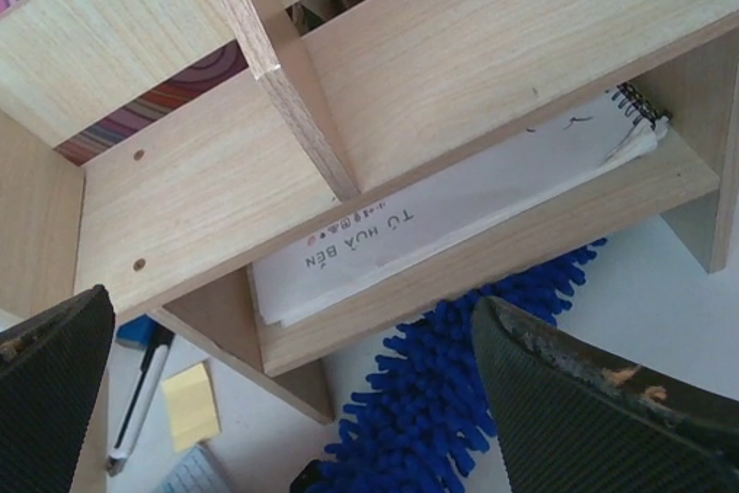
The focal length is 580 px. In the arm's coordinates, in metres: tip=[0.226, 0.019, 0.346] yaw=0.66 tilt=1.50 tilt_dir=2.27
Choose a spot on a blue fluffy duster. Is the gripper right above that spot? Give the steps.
Blue fluffy duster: at (413, 432)
Where the gripper would land: (409, 415)
Error right in the picture ≈ -0.039 m
Error up in the picture ≈ 0.035 m (measured parallel to the ground, though from here the point appears below the landing spot)
Picture right, in the arm's axes = (cos(yaw), sin(yaw)) = (cos(0.66), sin(0.66)) = (0.790, 0.613)
Picture up, in the arm's axes = (-sin(yaw), cos(yaw)) = (-0.613, 0.790)
Move = error right × picture right + error up × picture up = -0.039 × (0.790, 0.613) + 0.035 × (-0.613, 0.790) = (-0.052, 0.004) m
Goal = tip + move = (0.226, 0.019) + (-0.052, 0.004) = (0.174, 0.023) m
Distance to move = √((-0.052)² + 0.004²) = 0.052 m
Lined up (within 0.02 m)? 0.052 ≥ 0.02, so no
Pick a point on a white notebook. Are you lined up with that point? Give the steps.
White notebook: at (550, 159)
Where the gripper would land: (409, 415)
Error right in the picture ≈ 0.080 m
Error up in the picture ≈ 0.185 m
Picture right, in the arm's axes = (cos(yaw), sin(yaw)) = (cos(0.66), sin(0.66)) = (0.790, 0.613)
Picture up, in the arm's axes = (-sin(yaw), cos(yaw)) = (-0.613, 0.790)
Move = error right × picture right + error up × picture up = 0.080 × (0.790, 0.613) + 0.185 × (-0.613, 0.790) = (-0.050, 0.195) m
Goal = tip + move = (0.226, 0.019) + (-0.050, 0.195) = (0.176, 0.214) m
Distance to move = √((-0.050)² + 0.195²) = 0.201 m
Lined up (within 0.02 m)? 0.201 ≥ 0.02, so no
